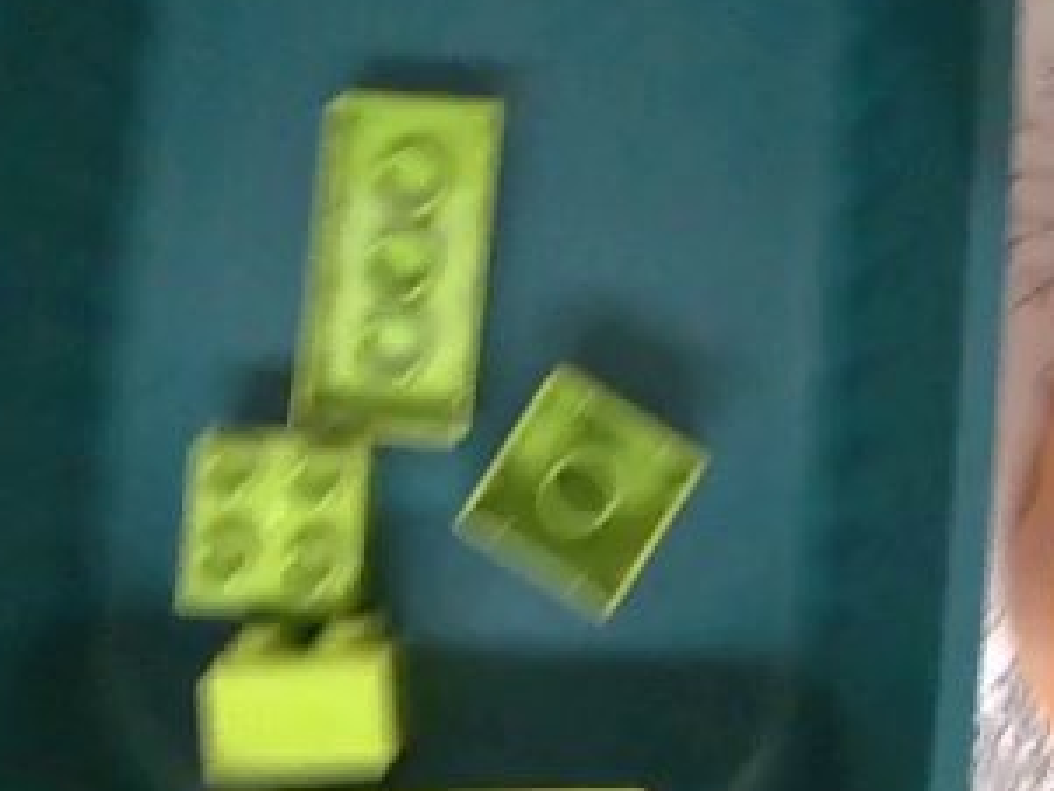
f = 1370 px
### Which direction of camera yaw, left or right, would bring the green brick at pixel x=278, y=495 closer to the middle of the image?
left

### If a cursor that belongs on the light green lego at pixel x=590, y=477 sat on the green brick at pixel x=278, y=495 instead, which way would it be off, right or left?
left

